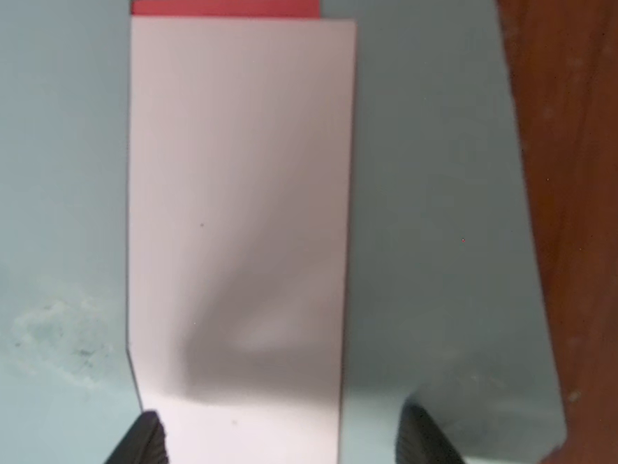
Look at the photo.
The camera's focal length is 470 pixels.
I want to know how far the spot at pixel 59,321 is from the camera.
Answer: 4 inches
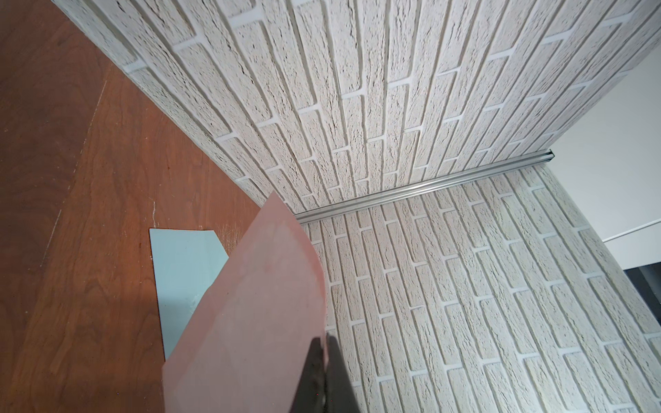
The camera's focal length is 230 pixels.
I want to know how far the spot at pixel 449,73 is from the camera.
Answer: 18 inches
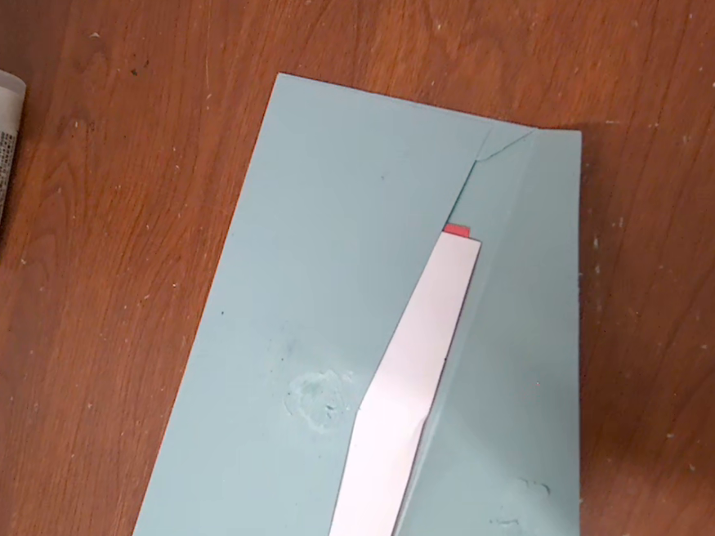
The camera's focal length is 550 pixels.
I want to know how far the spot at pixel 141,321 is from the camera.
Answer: 10 inches
